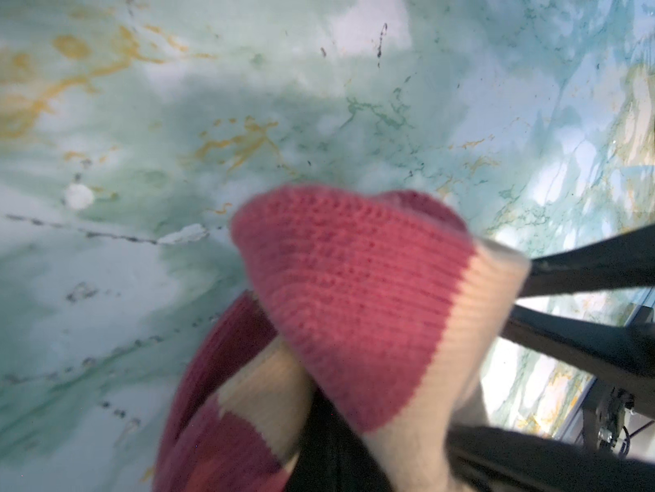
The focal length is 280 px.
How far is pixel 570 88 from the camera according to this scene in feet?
0.577

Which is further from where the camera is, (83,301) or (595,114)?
(595,114)

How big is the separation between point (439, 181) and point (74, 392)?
0.134 m

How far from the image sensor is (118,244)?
66 mm

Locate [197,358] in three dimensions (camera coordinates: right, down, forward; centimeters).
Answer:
(-3.5, 2.8, 7.7)

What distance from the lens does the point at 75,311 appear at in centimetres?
6.4

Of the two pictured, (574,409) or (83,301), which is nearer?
(83,301)

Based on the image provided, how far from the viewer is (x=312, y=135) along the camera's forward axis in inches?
3.42

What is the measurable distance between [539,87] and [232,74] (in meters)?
0.179

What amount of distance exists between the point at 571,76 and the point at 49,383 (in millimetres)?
286

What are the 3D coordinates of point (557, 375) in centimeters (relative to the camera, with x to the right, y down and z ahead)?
(18.4, 9.6, 22.1)

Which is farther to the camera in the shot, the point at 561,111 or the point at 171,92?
the point at 561,111

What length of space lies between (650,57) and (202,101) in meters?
0.444

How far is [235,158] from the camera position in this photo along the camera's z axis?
0.076 meters

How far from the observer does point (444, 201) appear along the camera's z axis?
0.124 meters

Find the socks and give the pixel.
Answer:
(350, 307)

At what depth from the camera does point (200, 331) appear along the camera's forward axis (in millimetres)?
79

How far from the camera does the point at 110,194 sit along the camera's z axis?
0.064 metres
